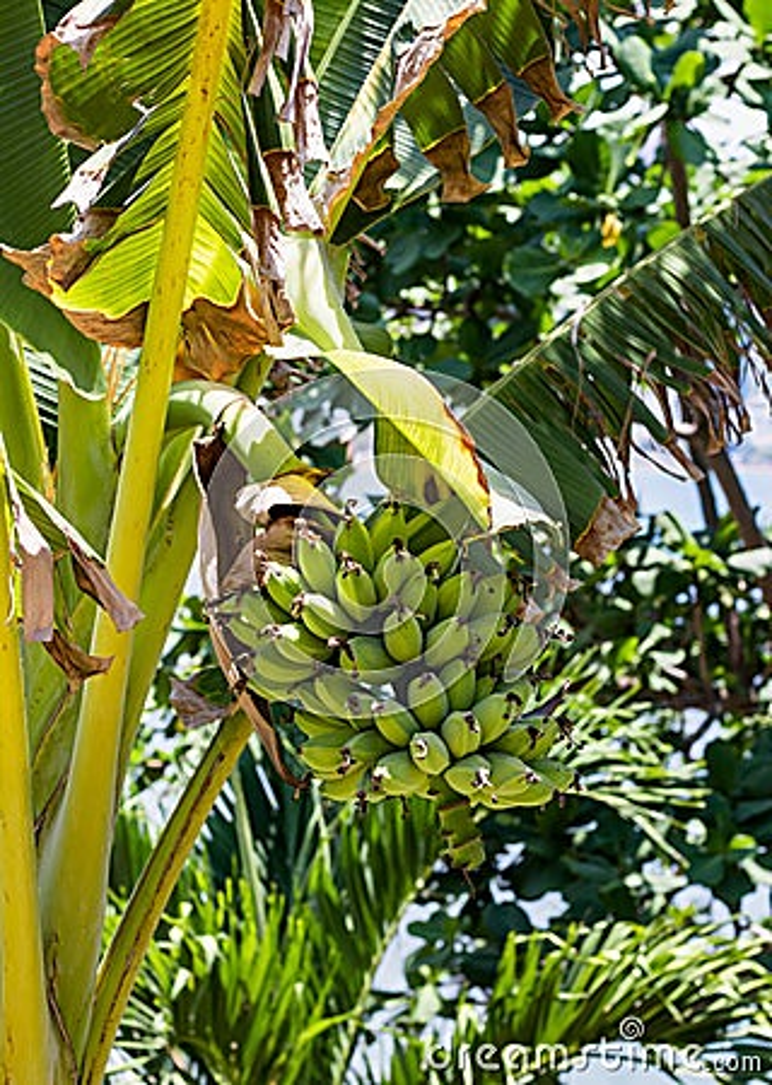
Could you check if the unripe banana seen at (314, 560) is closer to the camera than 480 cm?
Yes

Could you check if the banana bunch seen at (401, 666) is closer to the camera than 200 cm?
No

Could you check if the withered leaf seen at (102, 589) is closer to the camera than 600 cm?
Yes

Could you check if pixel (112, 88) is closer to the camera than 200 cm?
No

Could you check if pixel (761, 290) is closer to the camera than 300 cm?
No

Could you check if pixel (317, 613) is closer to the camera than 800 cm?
Yes

